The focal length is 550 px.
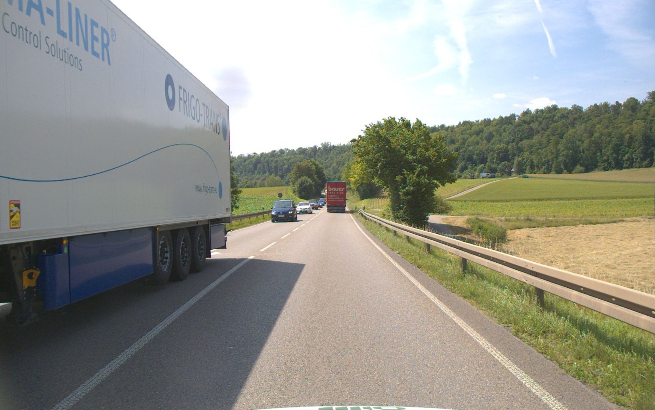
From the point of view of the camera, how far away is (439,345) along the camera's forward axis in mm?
5971

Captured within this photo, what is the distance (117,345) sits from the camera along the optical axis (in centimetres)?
592

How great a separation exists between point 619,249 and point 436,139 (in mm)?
17163

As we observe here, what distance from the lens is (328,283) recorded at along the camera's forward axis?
34.5 feet

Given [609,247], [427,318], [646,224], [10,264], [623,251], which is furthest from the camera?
[646,224]

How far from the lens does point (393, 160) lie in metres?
45.4

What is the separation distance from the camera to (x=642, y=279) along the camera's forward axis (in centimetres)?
2922

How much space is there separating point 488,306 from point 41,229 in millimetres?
5969

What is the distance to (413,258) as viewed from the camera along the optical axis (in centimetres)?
1499

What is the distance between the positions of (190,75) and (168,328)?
6255 mm

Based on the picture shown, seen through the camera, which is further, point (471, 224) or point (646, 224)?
point (646, 224)

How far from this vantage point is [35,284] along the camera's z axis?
5.38 m

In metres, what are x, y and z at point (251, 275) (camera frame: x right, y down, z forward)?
(-1.71, 1.46, 11.52)

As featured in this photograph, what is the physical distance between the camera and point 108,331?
6.52 m

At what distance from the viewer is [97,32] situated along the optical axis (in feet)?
22.4

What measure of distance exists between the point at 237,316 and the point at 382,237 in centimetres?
1654

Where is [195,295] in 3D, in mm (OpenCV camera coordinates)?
(-2238, 1456, 8951)

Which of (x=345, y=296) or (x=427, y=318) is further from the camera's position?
(x=345, y=296)

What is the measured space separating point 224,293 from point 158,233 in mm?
1459

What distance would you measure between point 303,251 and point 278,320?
10189mm

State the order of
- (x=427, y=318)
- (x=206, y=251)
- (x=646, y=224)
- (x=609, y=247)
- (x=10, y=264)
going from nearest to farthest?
1. (x=10, y=264)
2. (x=427, y=318)
3. (x=206, y=251)
4. (x=609, y=247)
5. (x=646, y=224)

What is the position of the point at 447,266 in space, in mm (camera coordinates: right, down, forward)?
(2540, 1375, 12246)

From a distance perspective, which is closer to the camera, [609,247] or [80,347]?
[80,347]
